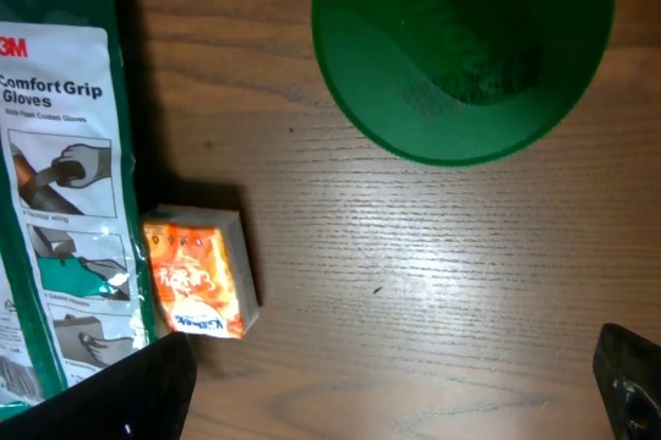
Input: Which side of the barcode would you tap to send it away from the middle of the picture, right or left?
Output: right
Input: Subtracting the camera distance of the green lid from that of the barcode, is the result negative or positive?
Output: positive
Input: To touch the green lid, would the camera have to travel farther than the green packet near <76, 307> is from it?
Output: no
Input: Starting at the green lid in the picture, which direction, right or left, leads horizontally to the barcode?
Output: left
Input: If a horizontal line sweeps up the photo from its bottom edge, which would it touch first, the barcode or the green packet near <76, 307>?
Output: the barcode
